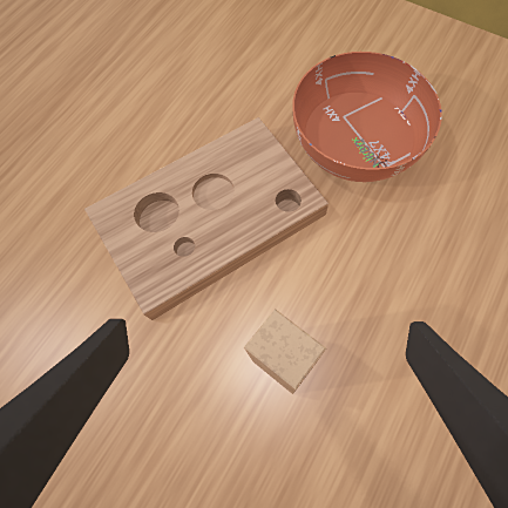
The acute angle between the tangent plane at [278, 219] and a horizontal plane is 0°.
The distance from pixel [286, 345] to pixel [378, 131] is 17.4 centimeters.
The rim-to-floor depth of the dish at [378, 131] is 2.5 centimeters.
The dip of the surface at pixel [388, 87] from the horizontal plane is 63°.
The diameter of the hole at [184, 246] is 1.3 centimeters.
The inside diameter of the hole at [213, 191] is 2.6 centimeters.
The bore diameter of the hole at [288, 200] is 1.6 centimeters.
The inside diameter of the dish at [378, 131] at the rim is 9.1 centimeters.
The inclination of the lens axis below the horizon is 66°.
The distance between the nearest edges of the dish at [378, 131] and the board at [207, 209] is 0.9 centimeters.
